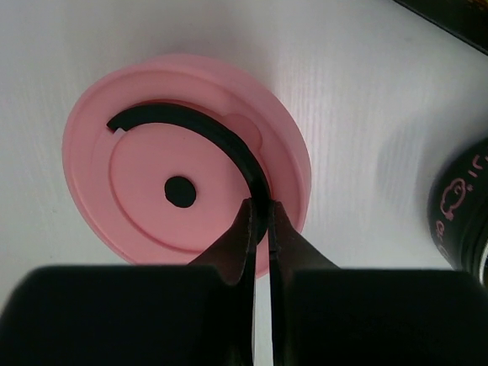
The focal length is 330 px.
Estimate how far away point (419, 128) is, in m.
0.219
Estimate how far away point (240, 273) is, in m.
0.071
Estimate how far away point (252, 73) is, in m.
0.199
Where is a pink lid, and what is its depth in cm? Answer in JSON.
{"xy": [119, 172], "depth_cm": 15.4}
